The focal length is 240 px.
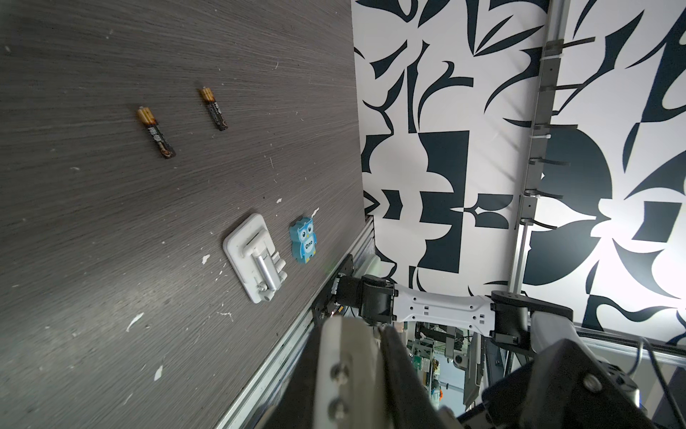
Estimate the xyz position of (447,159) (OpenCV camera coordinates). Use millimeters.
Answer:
(275, -122, 685)

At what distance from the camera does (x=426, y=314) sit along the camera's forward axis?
0.479 metres

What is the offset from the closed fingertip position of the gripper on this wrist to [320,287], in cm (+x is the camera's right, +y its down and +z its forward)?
(-6.6, 11.9, 43.1)

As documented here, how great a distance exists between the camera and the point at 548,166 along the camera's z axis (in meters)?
0.599

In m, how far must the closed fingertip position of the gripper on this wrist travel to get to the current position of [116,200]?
0.225

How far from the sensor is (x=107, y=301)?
0.196 metres

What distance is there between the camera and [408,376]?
68 millimetres

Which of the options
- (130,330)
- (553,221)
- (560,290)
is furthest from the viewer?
(560,290)

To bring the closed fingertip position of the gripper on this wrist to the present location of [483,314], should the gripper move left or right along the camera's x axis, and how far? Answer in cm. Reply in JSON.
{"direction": "right", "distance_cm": 25.2}

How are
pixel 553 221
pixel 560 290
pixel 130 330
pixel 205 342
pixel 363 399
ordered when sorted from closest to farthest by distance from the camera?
pixel 363 399 < pixel 130 330 < pixel 205 342 < pixel 553 221 < pixel 560 290

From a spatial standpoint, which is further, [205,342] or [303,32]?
[303,32]

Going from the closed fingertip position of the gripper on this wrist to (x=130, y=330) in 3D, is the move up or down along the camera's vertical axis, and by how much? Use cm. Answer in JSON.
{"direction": "down", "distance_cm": 5.3}

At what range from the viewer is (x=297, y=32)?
1.328 ft

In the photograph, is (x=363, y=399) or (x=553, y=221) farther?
(x=553, y=221)

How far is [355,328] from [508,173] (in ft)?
2.333

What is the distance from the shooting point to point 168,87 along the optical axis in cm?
22.8

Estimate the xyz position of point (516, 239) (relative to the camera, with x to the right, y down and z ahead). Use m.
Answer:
(0.459, 0.091, 0.669)

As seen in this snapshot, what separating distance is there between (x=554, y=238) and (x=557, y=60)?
1.351 feet

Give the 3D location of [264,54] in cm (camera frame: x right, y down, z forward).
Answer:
(-12.2, -19.8, 33.8)

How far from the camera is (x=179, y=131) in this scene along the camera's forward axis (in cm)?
24.0

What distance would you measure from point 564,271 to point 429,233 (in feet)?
1.197

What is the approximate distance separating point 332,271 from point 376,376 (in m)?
0.523

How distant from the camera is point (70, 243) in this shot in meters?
0.174

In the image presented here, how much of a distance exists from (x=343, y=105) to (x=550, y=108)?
0.470 m

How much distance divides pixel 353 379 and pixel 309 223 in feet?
1.254

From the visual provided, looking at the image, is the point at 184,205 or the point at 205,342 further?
the point at 205,342

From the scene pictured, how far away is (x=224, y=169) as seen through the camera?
28.9 cm
